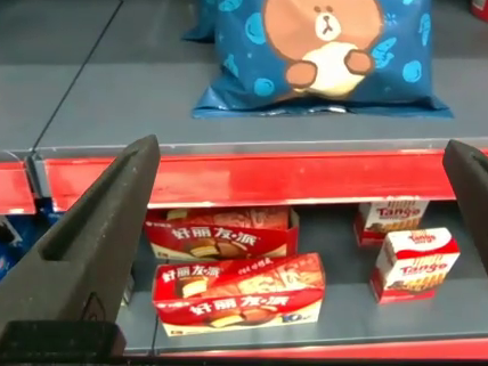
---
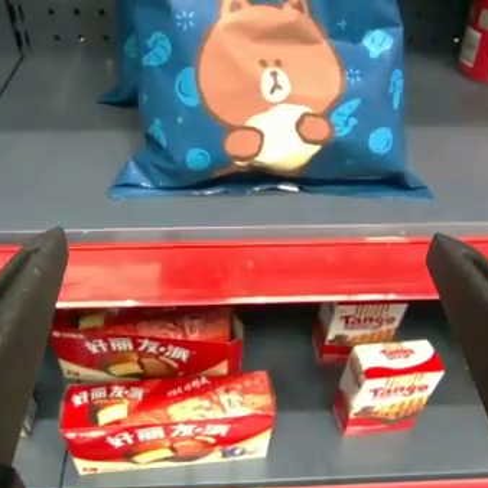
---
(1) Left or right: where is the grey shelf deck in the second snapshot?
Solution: right
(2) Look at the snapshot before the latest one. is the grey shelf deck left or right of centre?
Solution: left
